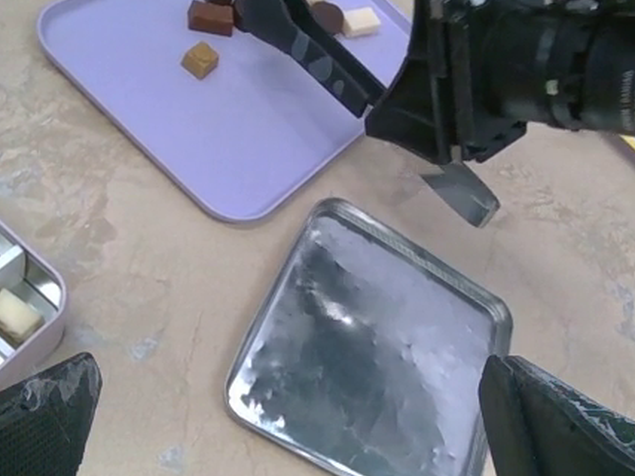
1. To slide the divided tin at 46,292 to the horizontal centre of the photo, which way should it move, right or left?
Right
2. If this photo were rotated a quarter turn clockwise, which part would the lilac tray at 143,121 end up in, bottom or top?
Top
3. From the point of view of a person staring straight into this camera, is the divided tin at 46,292 toward their right or left?
Right
